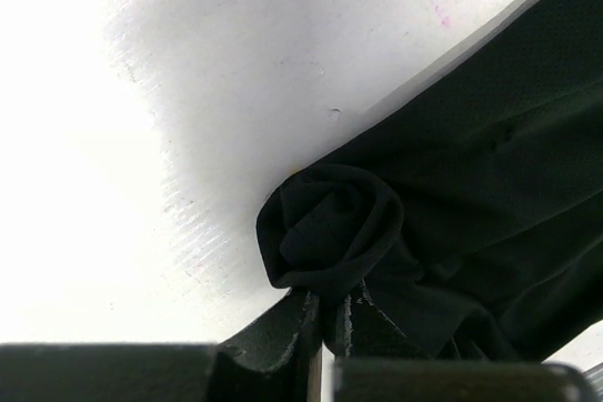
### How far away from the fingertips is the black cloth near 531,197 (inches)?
The black cloth near 531,197 is located 2.8 inches from the end effector's fingertips.

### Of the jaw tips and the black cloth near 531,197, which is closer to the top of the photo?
The black cloth near 531,197 is nearer the top of the photo than the jaw tips.

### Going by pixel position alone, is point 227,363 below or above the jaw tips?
In the frame, point 227,363 is below the jaw tips.

